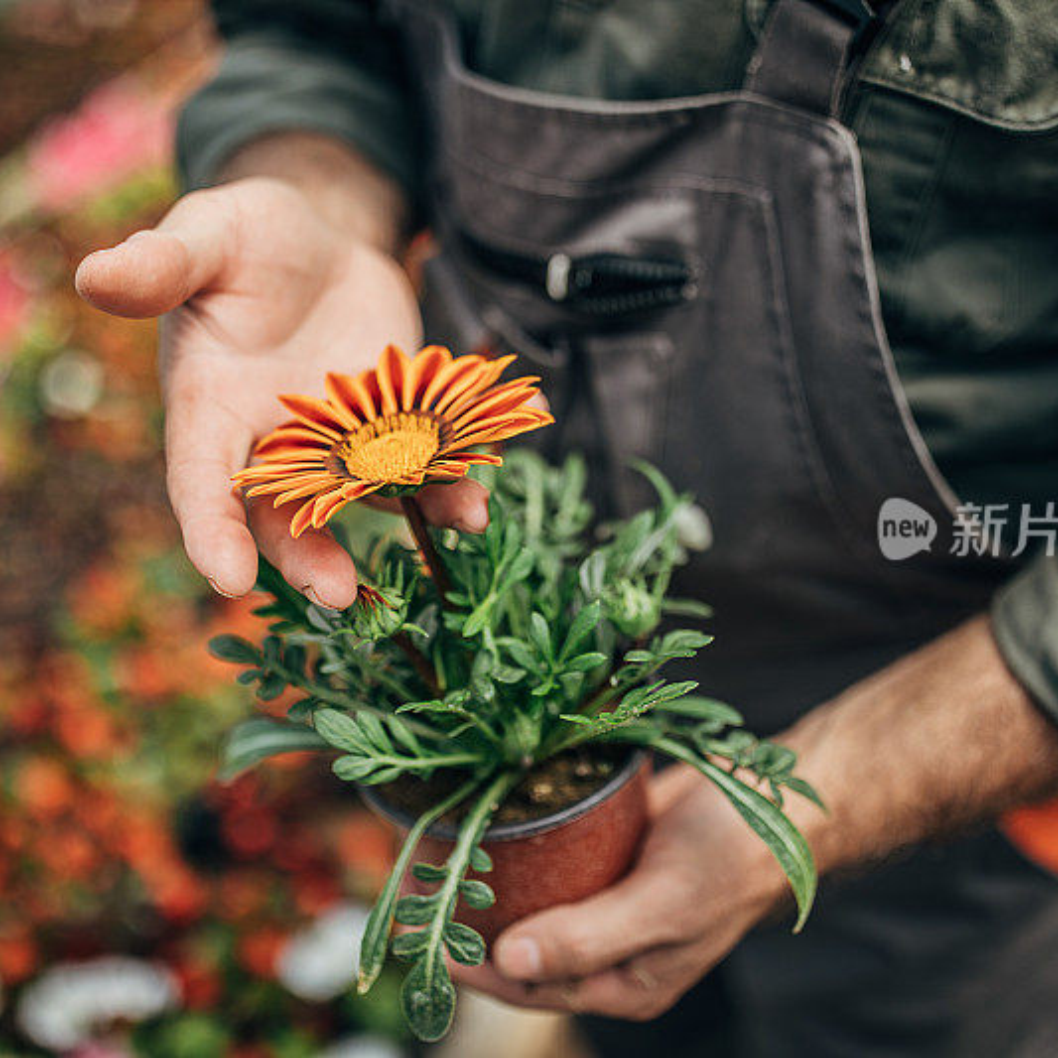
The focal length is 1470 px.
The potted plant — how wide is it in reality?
217 mm

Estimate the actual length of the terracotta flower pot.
101 mm

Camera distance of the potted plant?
534 mm

